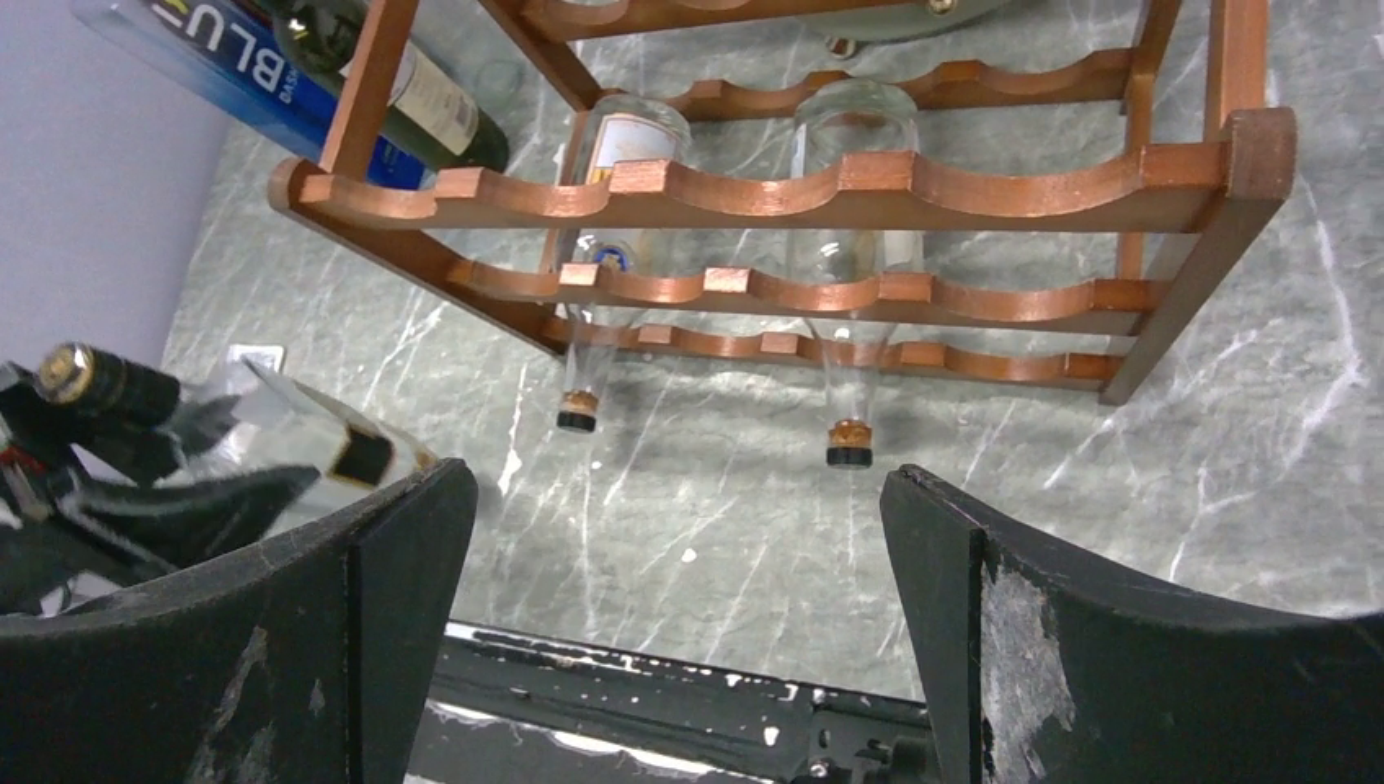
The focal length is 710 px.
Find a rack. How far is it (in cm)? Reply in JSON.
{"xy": [1198, 191], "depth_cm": 21.5}
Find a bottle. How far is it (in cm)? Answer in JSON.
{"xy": [439, 126], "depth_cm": 60.0}
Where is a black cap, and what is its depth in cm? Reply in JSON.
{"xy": [842, 456], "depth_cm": 43.3}
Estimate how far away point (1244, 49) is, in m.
0.23
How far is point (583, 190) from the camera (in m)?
0.31
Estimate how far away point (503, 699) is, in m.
0.54
